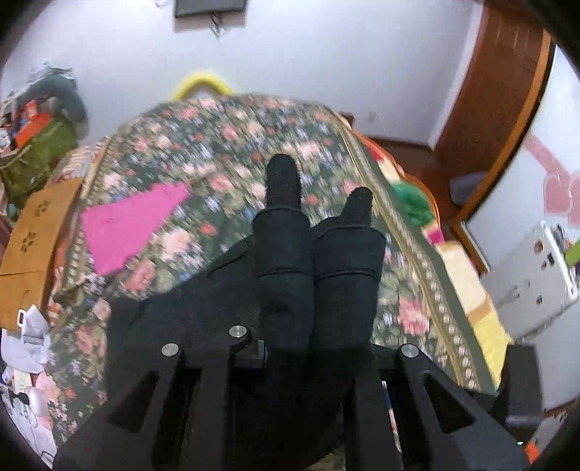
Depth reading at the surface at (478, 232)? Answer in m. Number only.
1.0
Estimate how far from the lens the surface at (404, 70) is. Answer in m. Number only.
1.2
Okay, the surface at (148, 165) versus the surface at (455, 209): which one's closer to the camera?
surface at (148, 165)
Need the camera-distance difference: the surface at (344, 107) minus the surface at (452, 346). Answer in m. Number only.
1.3
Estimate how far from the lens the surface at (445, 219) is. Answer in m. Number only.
1.3
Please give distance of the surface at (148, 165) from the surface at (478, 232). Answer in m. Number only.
1.6
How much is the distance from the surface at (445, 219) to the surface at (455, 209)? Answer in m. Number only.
0.2
